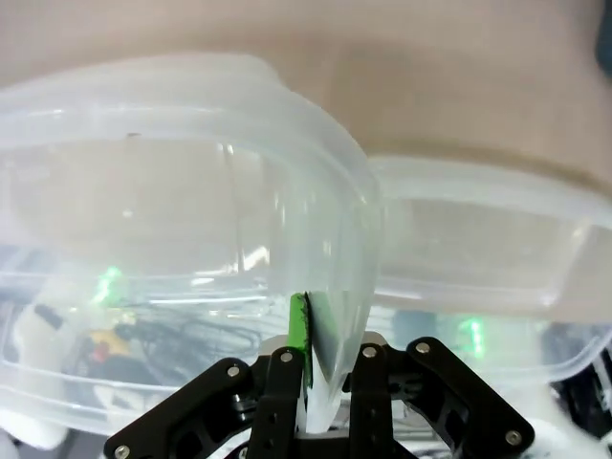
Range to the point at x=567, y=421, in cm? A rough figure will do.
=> Around 36cm
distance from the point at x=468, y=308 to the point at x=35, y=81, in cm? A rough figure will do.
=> Around 57cm
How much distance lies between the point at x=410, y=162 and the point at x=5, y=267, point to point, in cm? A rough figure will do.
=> Around 67cm
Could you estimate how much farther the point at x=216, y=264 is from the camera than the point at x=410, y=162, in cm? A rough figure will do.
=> Around 10cm
